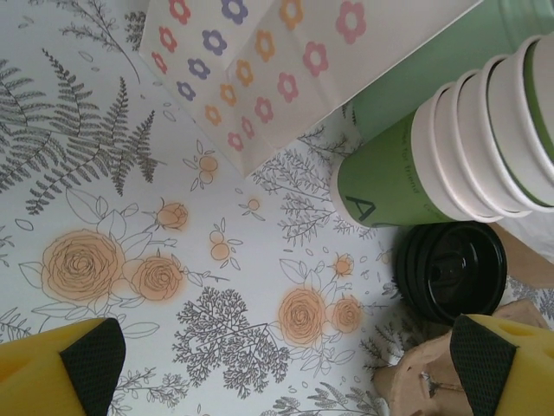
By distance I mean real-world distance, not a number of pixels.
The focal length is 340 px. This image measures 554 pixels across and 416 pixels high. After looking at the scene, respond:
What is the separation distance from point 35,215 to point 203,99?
11.7 centimetres

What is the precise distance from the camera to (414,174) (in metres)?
0.206

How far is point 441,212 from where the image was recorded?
0.205 m

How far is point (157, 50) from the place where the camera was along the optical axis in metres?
0.205

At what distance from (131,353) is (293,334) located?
4.21 inches

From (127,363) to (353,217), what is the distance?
188 millimetres

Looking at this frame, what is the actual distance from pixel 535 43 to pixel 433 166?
0.072 metres

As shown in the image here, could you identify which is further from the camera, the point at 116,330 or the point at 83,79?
the point at 83,79

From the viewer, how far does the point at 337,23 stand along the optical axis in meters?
0.130

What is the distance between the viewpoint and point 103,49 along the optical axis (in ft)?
0.710

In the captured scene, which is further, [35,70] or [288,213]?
[288,213]

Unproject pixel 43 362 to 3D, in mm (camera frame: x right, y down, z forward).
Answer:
(-48, 31, 68)

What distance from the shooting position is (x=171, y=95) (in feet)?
0.765

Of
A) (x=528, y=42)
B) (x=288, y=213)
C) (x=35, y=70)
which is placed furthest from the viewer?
(x=288, y=213)

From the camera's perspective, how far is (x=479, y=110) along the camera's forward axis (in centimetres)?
16.7

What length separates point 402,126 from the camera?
22.4 cm

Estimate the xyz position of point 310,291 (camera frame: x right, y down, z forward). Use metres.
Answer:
(0.023, 0.063, 0.255)
